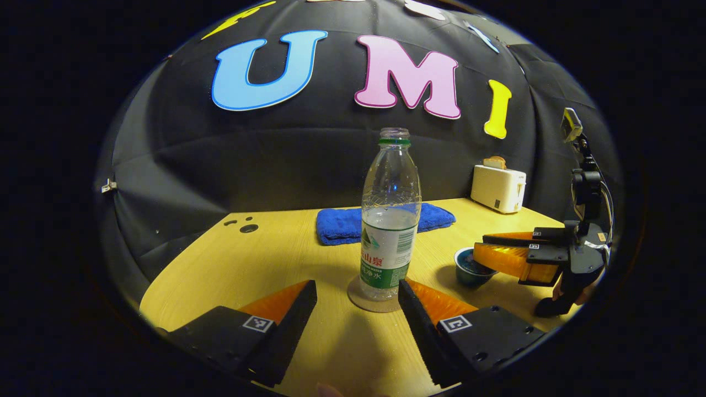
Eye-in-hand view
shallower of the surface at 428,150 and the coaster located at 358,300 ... The coaster located at 358,300.
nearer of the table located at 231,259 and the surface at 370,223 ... The surface at 370,223.
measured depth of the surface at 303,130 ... 402 mm.
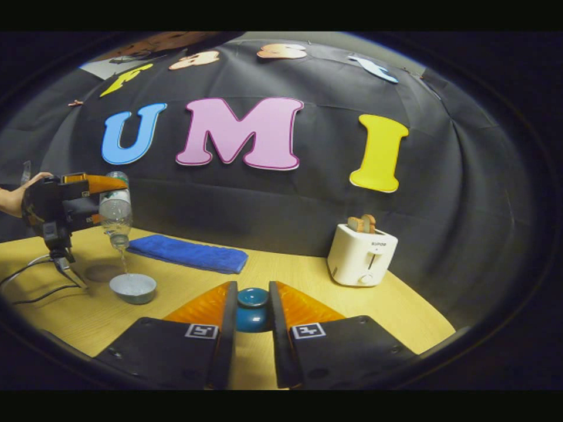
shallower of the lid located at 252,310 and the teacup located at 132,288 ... The lid.
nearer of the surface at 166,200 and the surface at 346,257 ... The surface at 346,257.
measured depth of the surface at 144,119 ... 417 mm.
